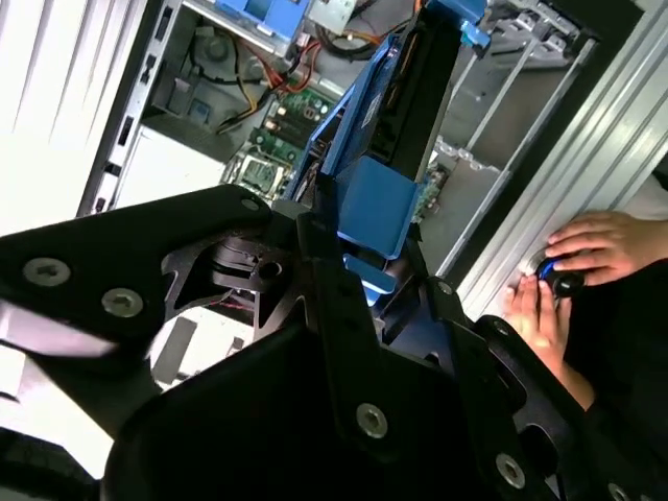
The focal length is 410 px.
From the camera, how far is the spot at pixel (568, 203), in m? Around 0.592 m.
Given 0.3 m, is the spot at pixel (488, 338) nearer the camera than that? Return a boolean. True
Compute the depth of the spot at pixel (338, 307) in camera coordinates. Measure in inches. That's 3.3 in.
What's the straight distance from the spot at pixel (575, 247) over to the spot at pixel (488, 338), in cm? Roughly 54.9 cm.
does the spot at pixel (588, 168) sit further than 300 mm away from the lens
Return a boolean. True
